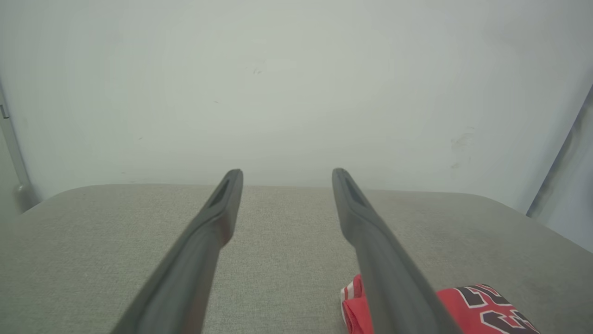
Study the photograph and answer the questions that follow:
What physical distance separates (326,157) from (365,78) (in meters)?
0.271

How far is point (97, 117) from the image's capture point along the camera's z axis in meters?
0.612

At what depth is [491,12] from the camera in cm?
67.3

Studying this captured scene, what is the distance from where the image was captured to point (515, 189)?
97.1 centimetres

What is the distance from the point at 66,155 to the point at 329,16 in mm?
846

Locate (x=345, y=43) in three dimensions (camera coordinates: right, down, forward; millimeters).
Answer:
(140, -324, 638)

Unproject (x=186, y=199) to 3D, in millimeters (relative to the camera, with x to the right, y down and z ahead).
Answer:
(-214, 79, 440)

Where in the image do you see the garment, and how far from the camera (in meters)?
(482, 306), 0.243 meters

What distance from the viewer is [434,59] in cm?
69.7

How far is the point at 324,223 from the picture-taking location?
405mm

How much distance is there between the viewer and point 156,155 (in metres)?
0.672

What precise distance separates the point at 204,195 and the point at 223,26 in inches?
16.86

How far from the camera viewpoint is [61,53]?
1.776 feet

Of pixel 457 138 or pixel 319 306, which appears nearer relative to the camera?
pixel 319 306

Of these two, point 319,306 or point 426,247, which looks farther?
point 426,247

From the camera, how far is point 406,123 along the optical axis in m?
0.760

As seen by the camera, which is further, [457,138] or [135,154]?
[457,138]

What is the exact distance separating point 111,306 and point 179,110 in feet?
1.699

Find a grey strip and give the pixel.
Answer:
(563,163)
